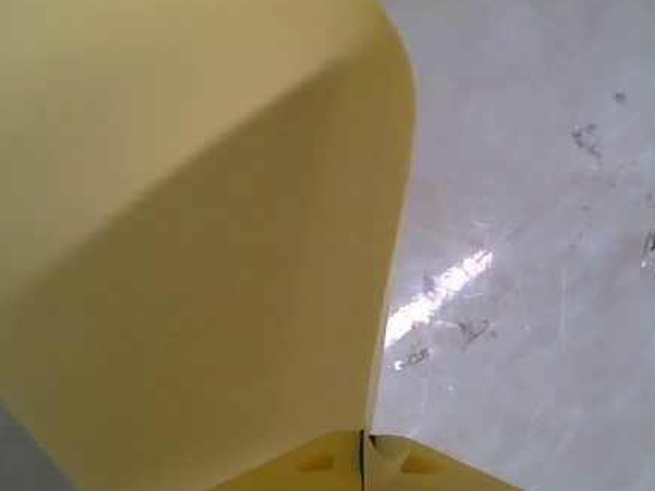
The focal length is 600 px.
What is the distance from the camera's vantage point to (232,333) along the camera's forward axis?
11.7cm

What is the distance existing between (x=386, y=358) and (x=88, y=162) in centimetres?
7.1

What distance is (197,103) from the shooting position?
0.367 ft

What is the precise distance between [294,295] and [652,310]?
0.338ft

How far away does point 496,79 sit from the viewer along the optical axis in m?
0.134

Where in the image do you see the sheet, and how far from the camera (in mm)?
[162, 215], 111 mm

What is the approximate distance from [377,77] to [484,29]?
3.0 cm

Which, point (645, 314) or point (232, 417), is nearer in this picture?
point (232, 417)

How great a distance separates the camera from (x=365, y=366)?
0.128 meters

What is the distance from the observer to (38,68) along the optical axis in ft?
0.336

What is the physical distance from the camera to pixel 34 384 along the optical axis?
0.347 ft

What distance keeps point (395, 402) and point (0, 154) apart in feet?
0.297

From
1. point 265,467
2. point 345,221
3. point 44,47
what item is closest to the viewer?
point 265,467

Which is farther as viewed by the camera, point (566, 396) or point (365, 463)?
point (566, 396)

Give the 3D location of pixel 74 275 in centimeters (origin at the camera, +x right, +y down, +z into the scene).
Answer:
(-4.4, 0.5, 10.7)

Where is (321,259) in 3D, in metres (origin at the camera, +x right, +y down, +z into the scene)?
(-0.001, 0.003, 0.123)

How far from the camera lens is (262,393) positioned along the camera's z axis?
0.120 m

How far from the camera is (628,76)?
0.148m
